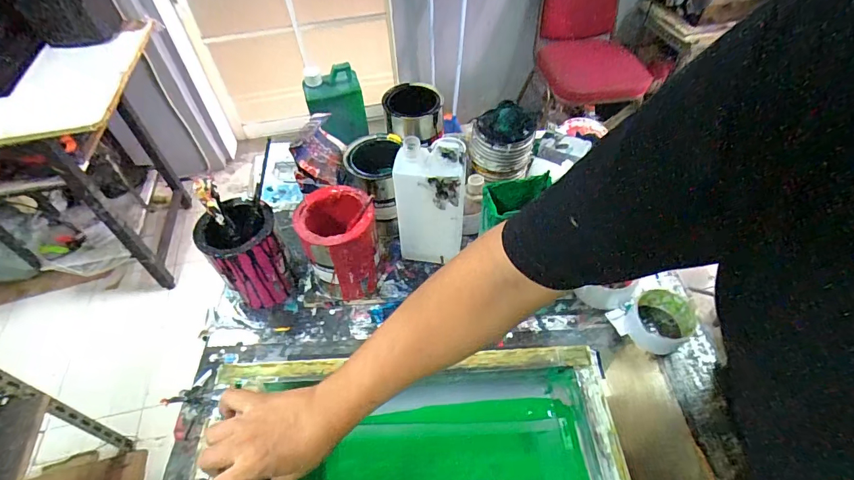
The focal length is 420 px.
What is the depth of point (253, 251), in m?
0.592
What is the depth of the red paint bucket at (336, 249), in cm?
63.5
